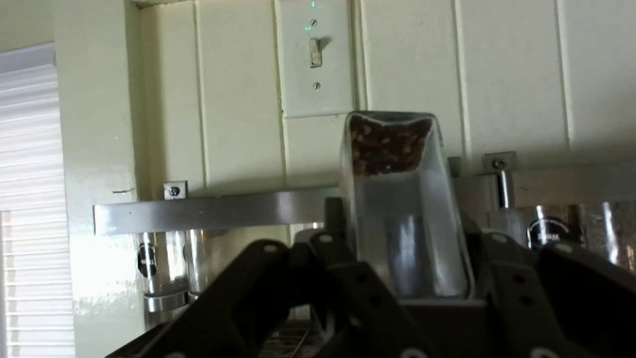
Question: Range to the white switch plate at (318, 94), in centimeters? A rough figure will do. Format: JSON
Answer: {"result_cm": 34}

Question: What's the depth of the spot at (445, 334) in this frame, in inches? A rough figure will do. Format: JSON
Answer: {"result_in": 3}

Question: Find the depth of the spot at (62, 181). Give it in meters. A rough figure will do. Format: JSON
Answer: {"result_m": 0.50}

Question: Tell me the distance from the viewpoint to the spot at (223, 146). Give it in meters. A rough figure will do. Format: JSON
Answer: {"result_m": 0.36}

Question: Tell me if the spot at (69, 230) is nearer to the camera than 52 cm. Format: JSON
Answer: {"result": true}

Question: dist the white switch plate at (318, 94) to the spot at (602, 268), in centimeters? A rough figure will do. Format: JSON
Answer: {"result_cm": 27}

